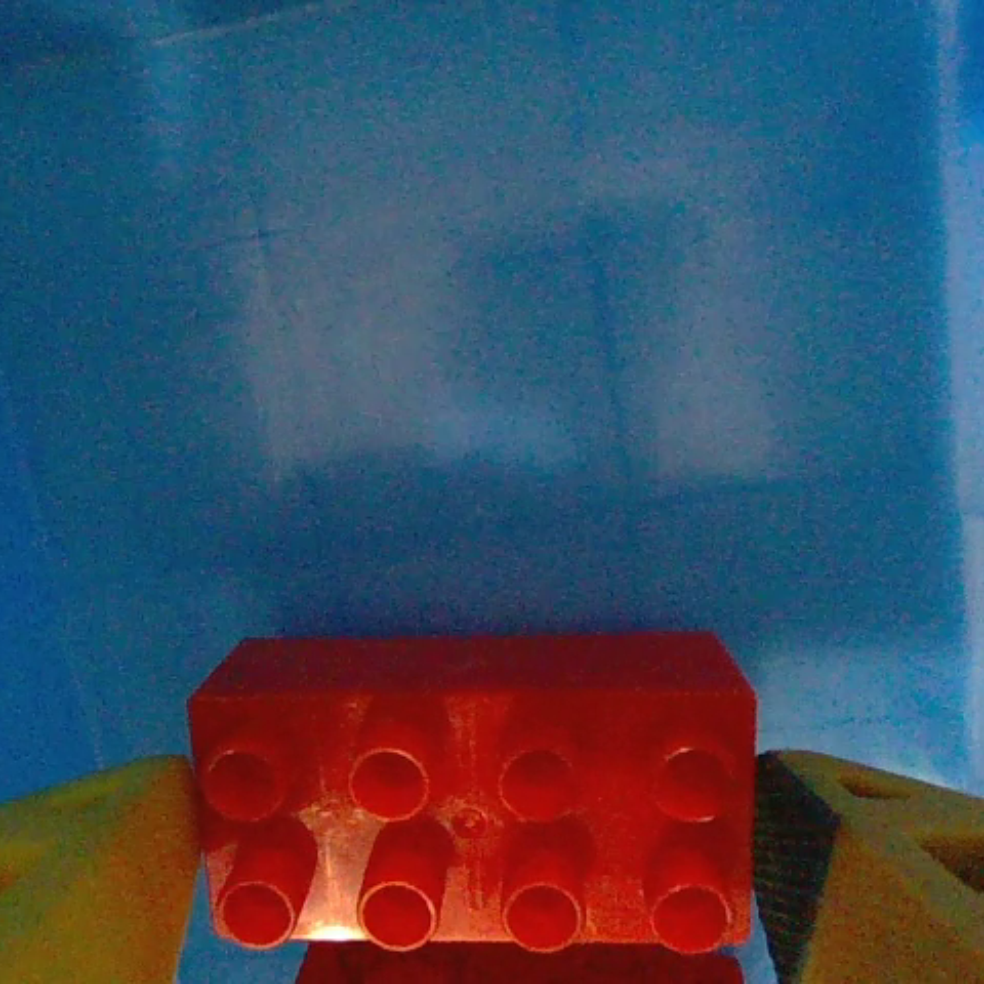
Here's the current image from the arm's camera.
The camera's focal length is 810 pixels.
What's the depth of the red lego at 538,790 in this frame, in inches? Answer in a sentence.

Seen from the camera, the red lego at 538,790 lies at a depth of 3.2 inches.

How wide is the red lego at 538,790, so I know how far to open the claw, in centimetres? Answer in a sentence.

Edge to edge, the red lego at 538,790 spans 3.2 centimetres.

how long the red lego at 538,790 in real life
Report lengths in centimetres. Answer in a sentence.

Along its longest axis, the red lego at 538,790 measures 5.7 centimetres.

